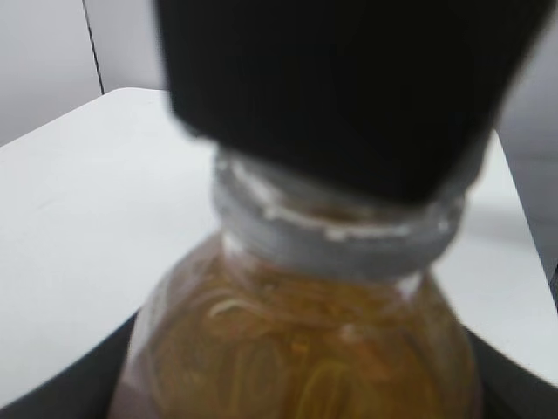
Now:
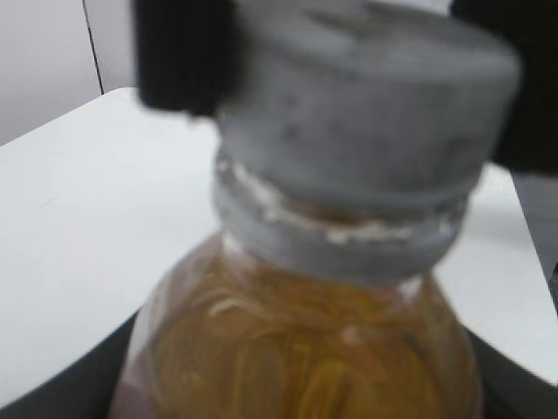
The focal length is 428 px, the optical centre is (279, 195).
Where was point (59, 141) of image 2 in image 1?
[59, 141]
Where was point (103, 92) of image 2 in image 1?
[103, 92]
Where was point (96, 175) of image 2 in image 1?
[95, 175]
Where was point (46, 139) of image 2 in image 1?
[46, 138]
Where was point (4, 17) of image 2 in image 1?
[4, 16]
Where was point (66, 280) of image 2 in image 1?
[65, 280]
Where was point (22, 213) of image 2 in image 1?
[21, 212]
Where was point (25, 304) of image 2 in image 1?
[23, 303]
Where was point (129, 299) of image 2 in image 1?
[127, 299]
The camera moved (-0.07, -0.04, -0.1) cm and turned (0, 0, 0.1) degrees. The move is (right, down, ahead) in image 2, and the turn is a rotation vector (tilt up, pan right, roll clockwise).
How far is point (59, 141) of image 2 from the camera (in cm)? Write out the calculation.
Same point in image 1: (59, 141)
Lens distortion: small
With the camera's turn undone = (59, 141) rotated by (0, 0, -0.1) degrees = (59, 141)
Shift in x = 59 - 59 = 0 px, too small to triangulate
Depth by eye ~ 50.5 cm
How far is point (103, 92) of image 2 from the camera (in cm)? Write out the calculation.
Same point in image 1: (103, 92)
Lens distortion: small
With the camera's turn undone = (103, 92) rotated by (0, 0, -0.1) degrees = (103, 92)
Shift in x = 103 - 103 = 0 px, too small to triangulate
Depth by eye ~ 75.8 cm
